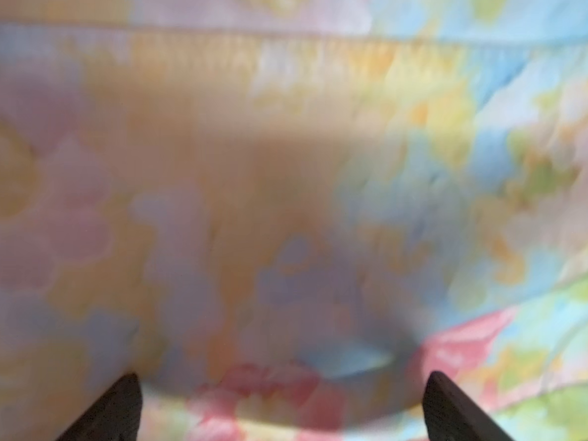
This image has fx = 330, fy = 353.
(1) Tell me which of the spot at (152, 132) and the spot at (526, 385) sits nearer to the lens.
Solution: the spot at (152, 132)
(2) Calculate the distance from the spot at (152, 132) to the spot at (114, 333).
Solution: 5.1 centimeters
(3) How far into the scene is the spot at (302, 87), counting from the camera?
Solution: 7.3 centimeters
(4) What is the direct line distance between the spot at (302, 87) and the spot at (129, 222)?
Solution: 5.2 centimeters
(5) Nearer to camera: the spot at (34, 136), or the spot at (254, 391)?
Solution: the spot at (34, 136)
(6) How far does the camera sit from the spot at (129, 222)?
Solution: 8.2 centimeters
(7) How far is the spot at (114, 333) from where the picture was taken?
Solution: 8.9 centimeters
